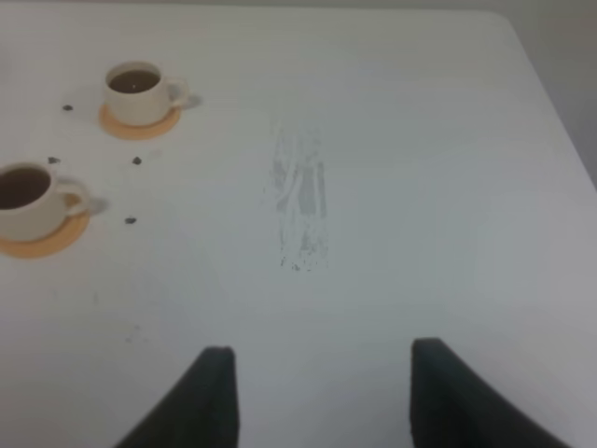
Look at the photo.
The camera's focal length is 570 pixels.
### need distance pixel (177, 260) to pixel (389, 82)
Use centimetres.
30.4 cm

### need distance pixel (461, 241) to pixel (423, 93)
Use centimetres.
19.6 cm

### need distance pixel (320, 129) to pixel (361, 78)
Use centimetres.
9.5 cm

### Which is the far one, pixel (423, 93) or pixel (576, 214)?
pixel (423, 93)

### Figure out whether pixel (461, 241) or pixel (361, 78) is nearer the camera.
pixel (461, 241)

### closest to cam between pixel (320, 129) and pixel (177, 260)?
pixel (177, 260)

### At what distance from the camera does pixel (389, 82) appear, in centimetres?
59.6 cm

